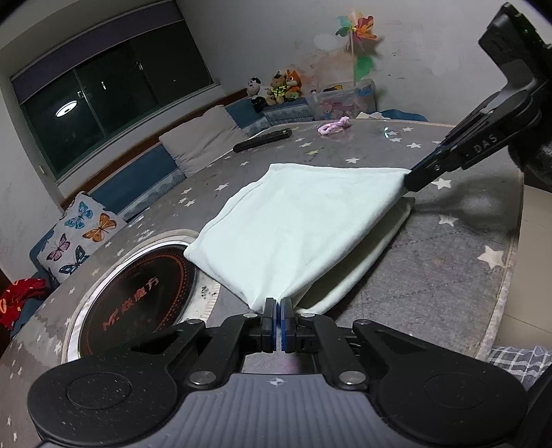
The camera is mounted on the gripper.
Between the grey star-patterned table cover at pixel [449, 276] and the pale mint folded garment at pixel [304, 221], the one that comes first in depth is the grey star-patterned table cover.
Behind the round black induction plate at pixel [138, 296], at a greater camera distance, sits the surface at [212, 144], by 1483 millimeters.
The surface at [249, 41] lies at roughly 1776 millimeters from the camera.
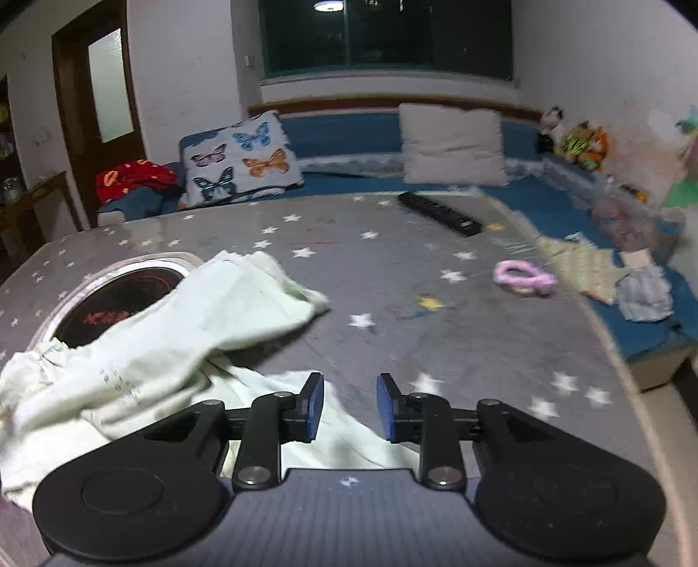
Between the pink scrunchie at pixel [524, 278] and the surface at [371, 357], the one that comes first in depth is the surface at [371, 357].
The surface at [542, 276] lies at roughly 322 millimeters from the camera.
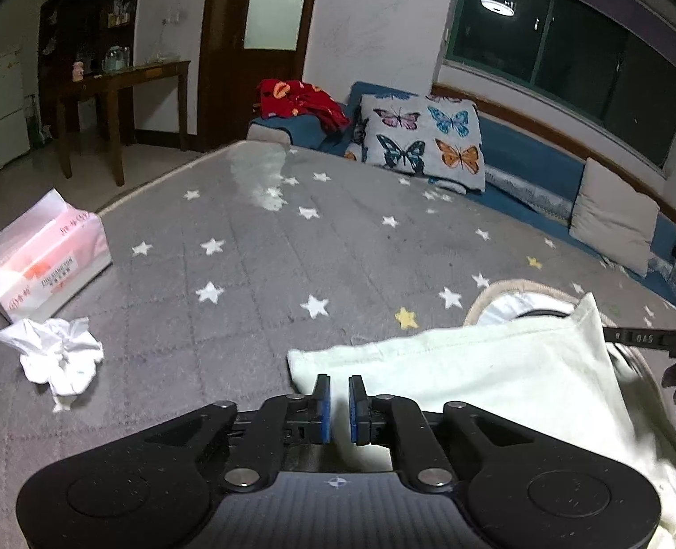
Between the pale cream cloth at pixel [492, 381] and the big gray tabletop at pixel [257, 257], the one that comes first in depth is the pale cream cloth.
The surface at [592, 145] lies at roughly 1792 millimeters from the camera.
